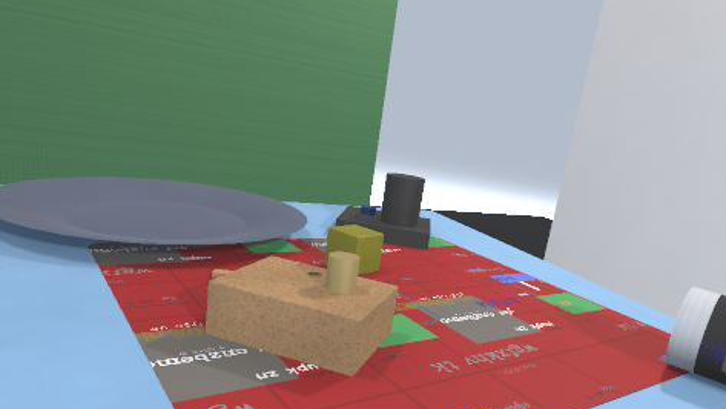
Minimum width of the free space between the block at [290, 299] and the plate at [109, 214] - 6.7 cm
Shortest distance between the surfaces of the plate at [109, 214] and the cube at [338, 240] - 3.5 cm
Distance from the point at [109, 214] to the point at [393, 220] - 24.6 cm
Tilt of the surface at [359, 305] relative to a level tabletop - 0°
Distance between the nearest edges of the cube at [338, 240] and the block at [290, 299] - 8.1 cm
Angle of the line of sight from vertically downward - 80°
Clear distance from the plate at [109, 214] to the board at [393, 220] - 2.9 cm
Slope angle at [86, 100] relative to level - 90°
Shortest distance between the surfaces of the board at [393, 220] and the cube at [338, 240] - 7.7 cm
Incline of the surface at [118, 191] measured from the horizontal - 15°
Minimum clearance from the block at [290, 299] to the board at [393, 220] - 19.2 cm
